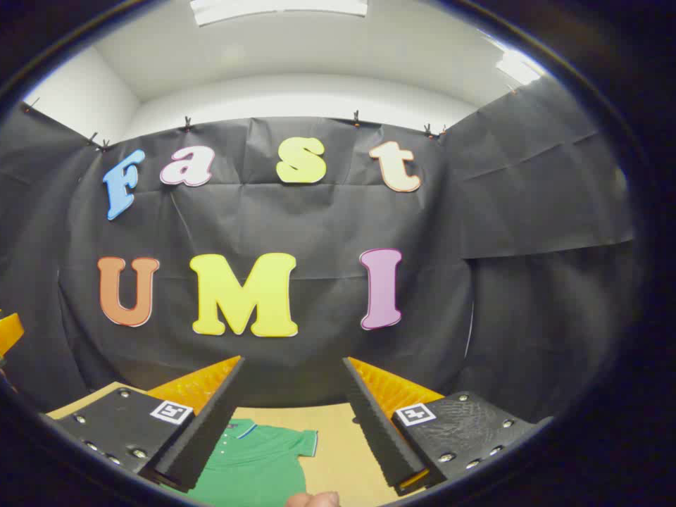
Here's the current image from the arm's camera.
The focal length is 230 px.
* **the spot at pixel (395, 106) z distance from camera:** 118 centimeters.
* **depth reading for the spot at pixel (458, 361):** 83 centimeters.
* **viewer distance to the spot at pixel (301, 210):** 81 centimeters.
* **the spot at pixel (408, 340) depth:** 80 centimeters.
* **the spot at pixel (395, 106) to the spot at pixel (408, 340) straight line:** 154 centimeters.
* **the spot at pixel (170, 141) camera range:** 73 centimeters.
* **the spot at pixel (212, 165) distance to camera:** 76 centimeters.
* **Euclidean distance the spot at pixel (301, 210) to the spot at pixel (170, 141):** 79 centimeters.
